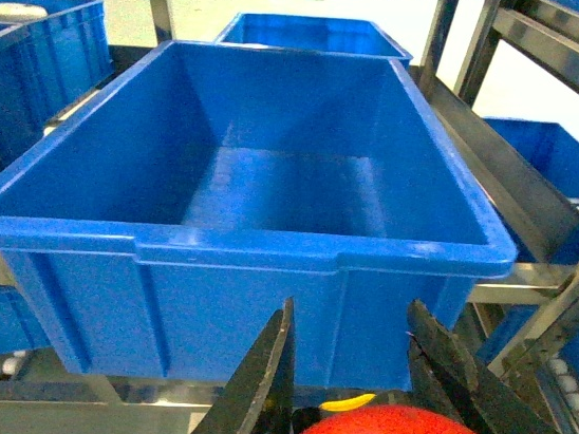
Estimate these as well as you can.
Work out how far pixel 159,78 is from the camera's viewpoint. The camera is 58.1 cm from pixel 159,78.
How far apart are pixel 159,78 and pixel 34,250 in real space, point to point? Roughly 37.9 cm in a straight line.
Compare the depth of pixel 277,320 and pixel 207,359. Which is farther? That's pixel 207,359.
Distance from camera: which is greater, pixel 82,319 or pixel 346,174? Pixel 346,174, it's more distant.
